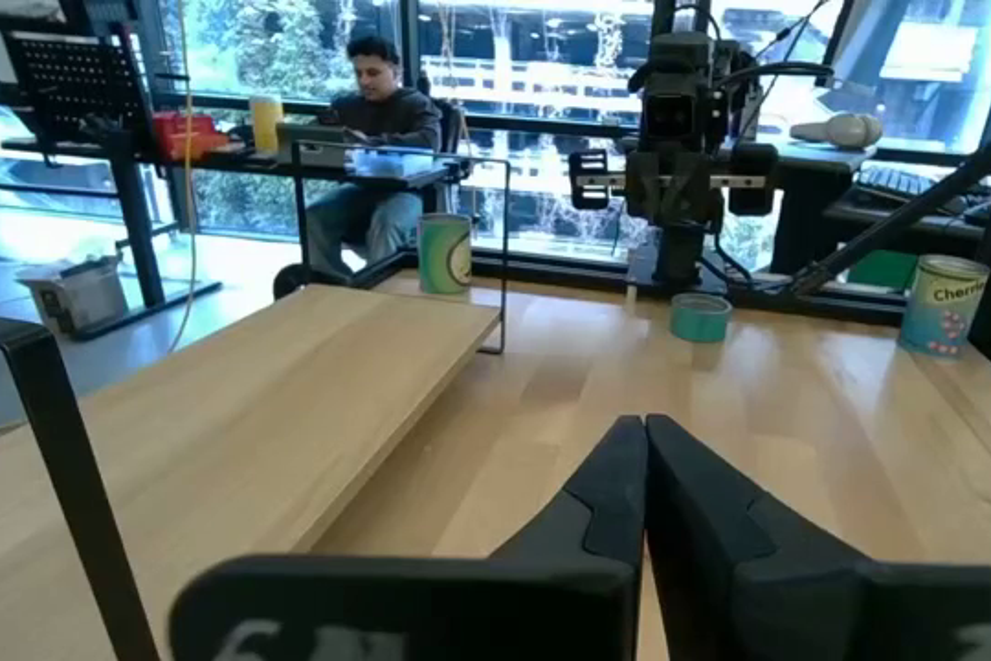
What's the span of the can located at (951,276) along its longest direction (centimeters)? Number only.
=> 10.4
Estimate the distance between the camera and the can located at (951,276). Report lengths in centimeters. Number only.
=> 60.7
